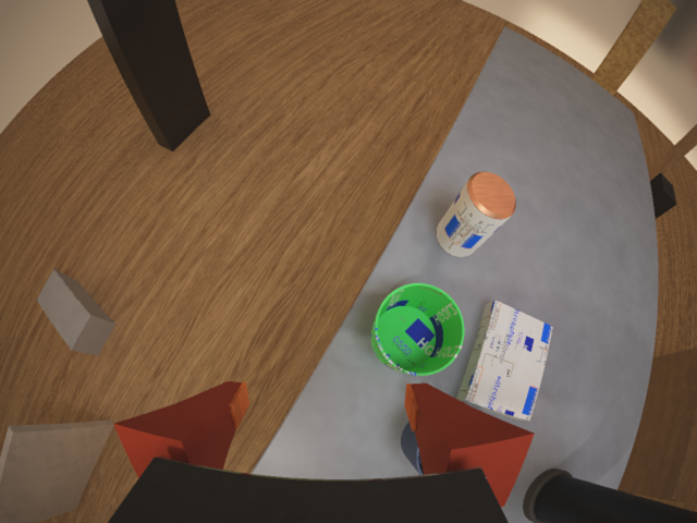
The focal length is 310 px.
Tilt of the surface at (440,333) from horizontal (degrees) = 83
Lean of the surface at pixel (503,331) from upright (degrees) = 90
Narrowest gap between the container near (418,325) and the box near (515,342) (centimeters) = 4.9
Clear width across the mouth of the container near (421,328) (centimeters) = 9.3
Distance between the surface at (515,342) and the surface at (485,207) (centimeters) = 18.3
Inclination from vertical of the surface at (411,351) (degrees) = 90
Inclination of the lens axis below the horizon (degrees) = 68
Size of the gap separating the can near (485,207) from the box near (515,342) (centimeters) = 7.4
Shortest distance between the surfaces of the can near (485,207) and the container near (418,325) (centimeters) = 8.6
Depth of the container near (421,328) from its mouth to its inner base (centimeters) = 7.0
